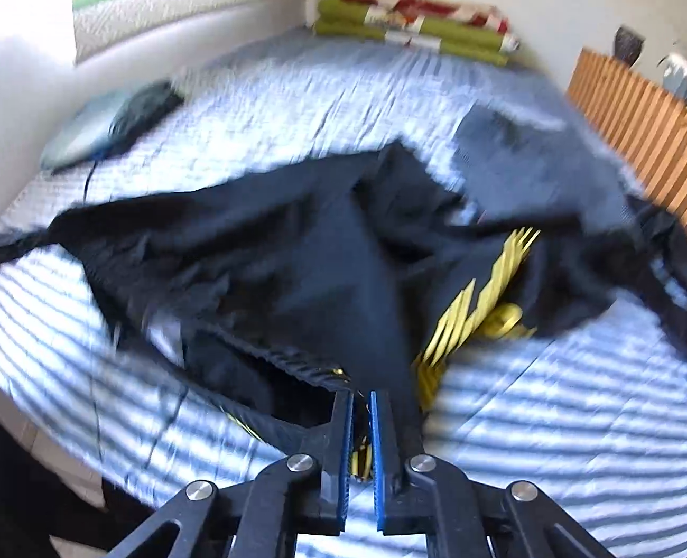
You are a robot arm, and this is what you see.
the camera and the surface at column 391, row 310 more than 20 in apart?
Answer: nope
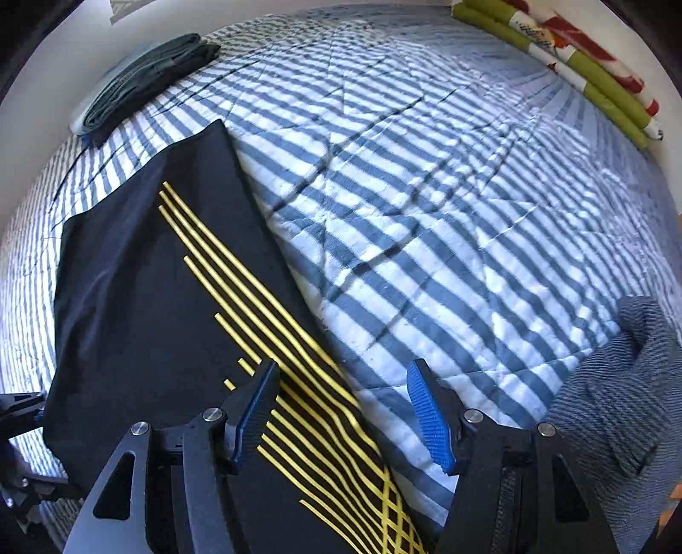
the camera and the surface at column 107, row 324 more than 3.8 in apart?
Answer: yep
